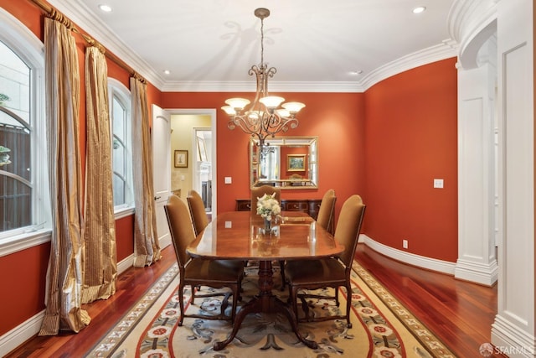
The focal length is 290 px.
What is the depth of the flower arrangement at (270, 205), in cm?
242.2
